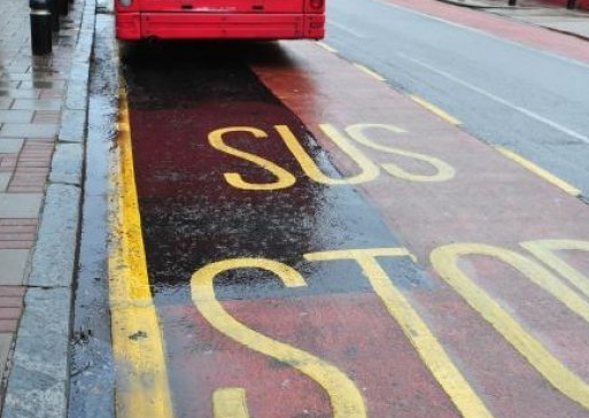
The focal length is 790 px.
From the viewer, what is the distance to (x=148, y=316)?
13.7 ft

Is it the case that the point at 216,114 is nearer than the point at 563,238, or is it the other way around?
the point at 563,238

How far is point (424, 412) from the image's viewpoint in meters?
3.49

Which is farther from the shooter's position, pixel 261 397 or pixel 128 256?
pixel 128 256

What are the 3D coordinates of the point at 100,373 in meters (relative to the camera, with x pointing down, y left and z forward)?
(0.76, 0.89, 3.65)

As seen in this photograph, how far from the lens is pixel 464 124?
875 centimetres

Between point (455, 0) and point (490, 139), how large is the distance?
19.6 m

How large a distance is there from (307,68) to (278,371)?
27.7ft

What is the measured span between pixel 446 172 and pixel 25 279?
12.9 feet

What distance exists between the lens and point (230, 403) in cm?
347

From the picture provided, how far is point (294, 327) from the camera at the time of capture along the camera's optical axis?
4122mm

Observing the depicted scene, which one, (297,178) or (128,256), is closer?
(128,256)

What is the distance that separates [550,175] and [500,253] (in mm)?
2129

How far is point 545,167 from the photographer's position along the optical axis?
731 centimetres

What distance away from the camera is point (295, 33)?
431 inches

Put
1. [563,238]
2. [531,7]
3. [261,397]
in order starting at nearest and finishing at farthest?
1. [261,397]
2. [563,238]
3. [531,7]

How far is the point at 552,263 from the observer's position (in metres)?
5.11

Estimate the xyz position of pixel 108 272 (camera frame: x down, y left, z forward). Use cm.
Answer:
(38, 110, 466)

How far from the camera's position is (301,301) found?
4.42 m

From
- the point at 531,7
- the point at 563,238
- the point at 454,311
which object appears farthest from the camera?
the point at 531,7

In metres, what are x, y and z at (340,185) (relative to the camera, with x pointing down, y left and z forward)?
(-0.19, -0.37, 6.40)

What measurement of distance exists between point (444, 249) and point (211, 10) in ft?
21.1

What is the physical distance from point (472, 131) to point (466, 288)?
13.5 feet
